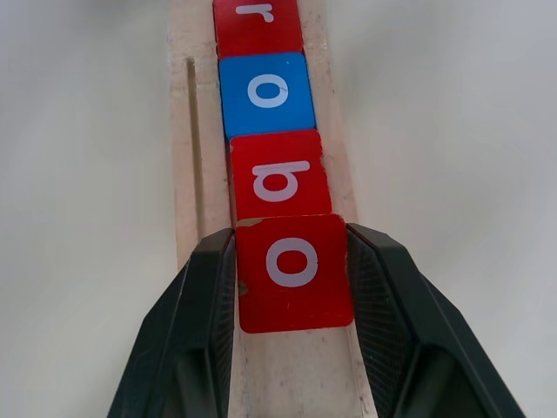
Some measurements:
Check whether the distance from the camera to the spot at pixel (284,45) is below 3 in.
No
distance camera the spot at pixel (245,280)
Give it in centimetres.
9.4 cm
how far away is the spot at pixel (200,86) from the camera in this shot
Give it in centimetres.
12.6 cm
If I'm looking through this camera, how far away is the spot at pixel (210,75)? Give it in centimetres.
12.6 cm
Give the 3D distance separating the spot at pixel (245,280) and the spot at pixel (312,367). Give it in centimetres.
3.5 cm
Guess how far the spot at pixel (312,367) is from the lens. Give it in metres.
0.102 m
